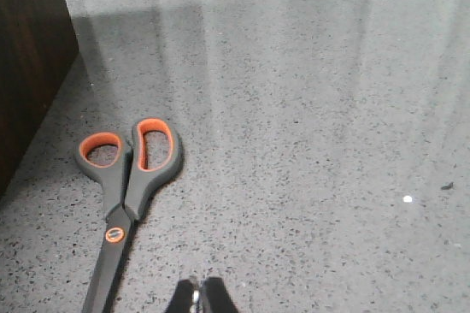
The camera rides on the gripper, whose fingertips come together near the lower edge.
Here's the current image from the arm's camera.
- How far away from the fingertips is the dark wooden box at column 0, row 56?
(1) 26 centimeters (2) 15 centimeters
- (1) 26 centimeters
